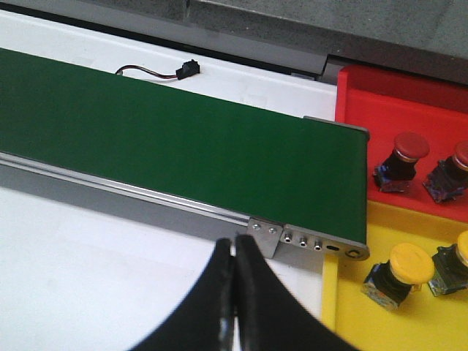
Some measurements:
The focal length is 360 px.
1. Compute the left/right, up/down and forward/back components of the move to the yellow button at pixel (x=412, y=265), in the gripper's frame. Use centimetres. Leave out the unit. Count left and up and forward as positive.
(-15.0, -11.7, 16.5)
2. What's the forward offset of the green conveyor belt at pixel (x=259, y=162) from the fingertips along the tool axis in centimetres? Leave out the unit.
25.9
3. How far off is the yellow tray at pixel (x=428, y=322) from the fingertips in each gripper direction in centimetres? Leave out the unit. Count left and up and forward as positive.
(-18.9, -19.8, 18.5)
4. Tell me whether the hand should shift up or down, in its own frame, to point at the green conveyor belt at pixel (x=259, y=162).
down
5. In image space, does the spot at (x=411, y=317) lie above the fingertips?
no
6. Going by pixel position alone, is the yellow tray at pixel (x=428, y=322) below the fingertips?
yes
